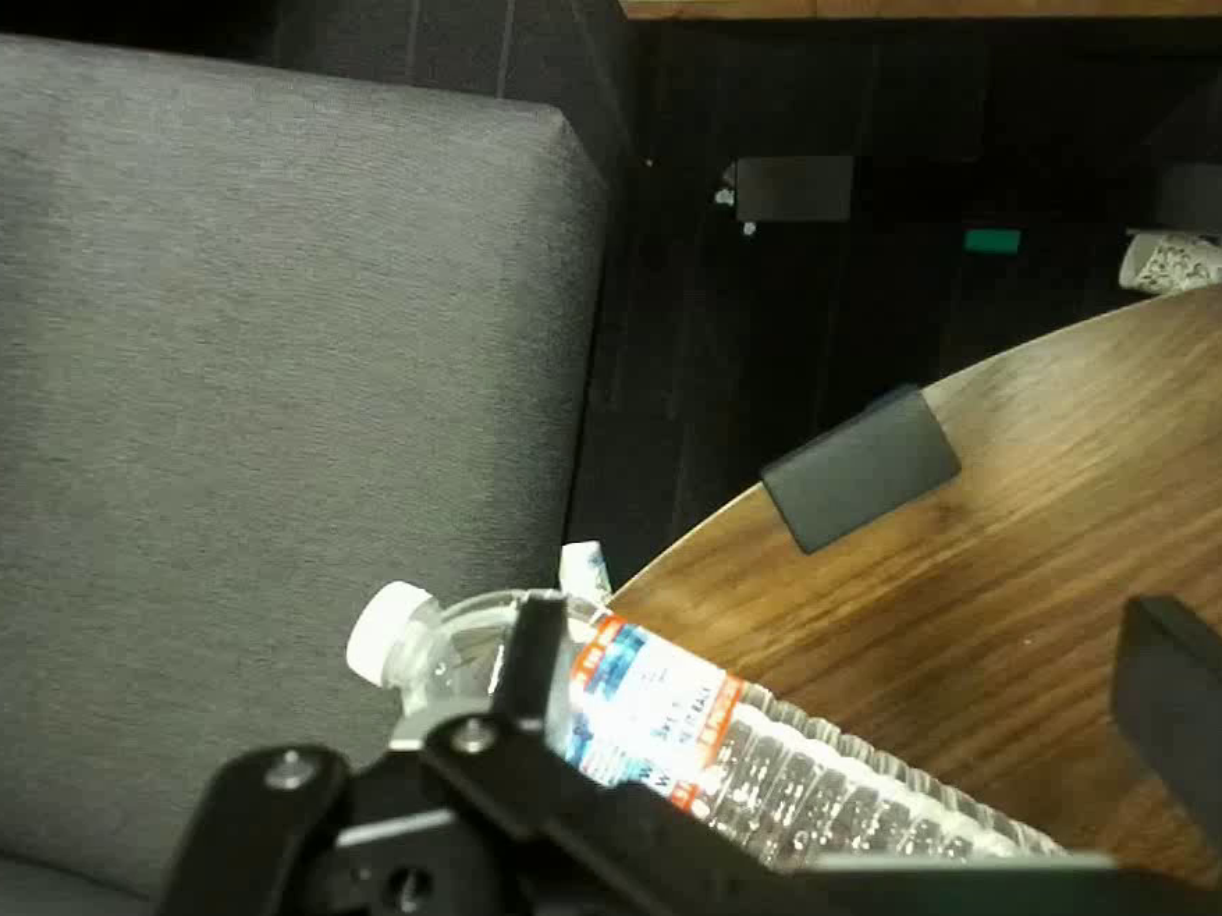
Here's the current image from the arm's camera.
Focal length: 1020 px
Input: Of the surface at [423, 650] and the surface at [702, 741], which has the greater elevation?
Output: The one that's higher is the surface at [702, 741].
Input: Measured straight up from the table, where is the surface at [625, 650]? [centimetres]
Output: The surface at [625, 650] is 4.4 cm above the table.
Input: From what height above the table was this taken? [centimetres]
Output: The lens's height over the table is 29.4 cm.
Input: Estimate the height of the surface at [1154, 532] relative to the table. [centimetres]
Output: Relative to the table, the height of the surface at [1154, 532] is 0.0 cm.
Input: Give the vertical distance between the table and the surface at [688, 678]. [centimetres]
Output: Relative to the table, the height of the surface at [688, 678] is 4.5 cm.
